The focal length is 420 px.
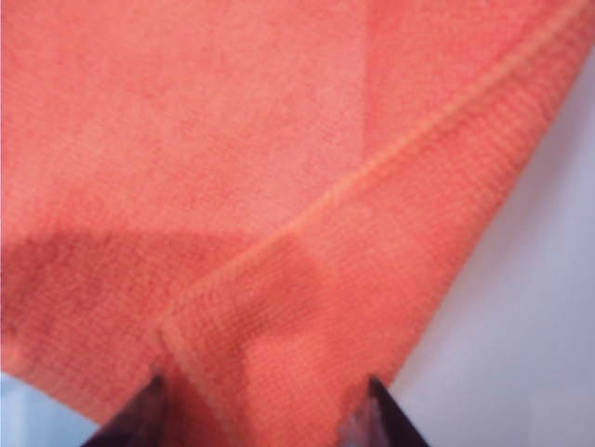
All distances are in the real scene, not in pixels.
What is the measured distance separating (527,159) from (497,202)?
0.058 feet

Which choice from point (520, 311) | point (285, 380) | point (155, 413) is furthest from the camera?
point (520, 311)

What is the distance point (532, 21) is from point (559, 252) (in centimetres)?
7.5

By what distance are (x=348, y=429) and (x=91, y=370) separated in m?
0.07

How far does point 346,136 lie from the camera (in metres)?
0.13

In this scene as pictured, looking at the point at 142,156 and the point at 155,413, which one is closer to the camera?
the point at 155,413

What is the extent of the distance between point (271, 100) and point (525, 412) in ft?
0.39

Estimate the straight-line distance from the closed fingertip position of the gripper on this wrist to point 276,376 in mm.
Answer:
14

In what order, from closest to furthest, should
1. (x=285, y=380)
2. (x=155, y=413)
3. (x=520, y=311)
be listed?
(x=155, y=413) < (x=285, y=380) < (x=520, y=311)

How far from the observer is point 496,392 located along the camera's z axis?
0.12 meters

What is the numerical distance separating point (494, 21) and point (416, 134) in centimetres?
4.9

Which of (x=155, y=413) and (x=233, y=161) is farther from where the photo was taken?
(x=233, y=161)

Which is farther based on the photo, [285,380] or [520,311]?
[520,311]

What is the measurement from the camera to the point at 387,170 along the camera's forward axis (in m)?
0.12

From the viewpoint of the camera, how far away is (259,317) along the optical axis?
0.11 metres

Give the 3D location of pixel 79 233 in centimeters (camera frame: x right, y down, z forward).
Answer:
(-6.0, 0.2, 11.3)

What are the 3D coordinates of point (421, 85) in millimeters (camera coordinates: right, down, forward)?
(36, -43, 132)

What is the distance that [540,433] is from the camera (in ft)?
0.41

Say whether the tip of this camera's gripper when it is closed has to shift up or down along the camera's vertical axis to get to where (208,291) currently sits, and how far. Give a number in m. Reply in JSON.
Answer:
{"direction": "up", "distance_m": 0.020}

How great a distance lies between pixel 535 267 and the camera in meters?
0.13

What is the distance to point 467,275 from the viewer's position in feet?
0.43

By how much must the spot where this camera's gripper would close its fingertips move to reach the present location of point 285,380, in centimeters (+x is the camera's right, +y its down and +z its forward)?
(0.4, 0.2, 1.4)

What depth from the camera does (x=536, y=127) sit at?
12.8cm

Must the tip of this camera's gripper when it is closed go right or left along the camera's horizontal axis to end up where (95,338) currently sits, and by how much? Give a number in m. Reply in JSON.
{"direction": "left", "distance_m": 0.044}

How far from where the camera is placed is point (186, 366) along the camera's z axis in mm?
106

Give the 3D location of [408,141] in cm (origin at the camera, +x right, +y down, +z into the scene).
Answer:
(3.1, -2.5, 12.7)

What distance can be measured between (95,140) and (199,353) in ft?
0.22
